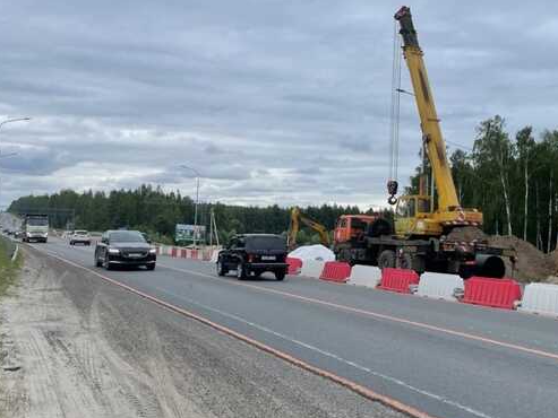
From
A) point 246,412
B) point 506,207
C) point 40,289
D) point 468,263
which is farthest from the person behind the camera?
point 506,207

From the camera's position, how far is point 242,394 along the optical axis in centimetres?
777

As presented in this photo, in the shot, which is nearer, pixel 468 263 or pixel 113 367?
pixel 113 367

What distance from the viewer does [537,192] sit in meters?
60.5

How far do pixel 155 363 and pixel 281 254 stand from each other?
58.9 ft

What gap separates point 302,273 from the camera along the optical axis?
32986 mm

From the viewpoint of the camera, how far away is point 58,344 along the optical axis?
11.2 meters

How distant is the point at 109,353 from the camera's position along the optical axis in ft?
34.2

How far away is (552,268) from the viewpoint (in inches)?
1507

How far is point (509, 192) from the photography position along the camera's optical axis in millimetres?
61213

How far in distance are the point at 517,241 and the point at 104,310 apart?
3022cm

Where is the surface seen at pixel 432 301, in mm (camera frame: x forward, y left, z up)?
(20728, -4568, -2741)

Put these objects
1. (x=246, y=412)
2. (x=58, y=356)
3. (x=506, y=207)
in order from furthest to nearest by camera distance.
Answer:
(x=506, y=207)
(x=58, y=356)
(x=246, y=412)

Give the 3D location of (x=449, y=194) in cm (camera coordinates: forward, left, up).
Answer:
(2674, -651, 53)

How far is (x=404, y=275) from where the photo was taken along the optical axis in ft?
79.4

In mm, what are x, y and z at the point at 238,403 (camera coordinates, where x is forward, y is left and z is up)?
(7347, 431, -2065)

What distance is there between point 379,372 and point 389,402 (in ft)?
5.63

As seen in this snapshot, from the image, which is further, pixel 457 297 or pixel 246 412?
pixel 457 297

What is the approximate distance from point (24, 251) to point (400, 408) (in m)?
48.8

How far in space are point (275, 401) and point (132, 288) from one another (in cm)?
1544

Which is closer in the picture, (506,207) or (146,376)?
(146,376)

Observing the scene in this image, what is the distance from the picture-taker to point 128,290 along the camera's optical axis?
21.3 metres

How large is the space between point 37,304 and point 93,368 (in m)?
8.50
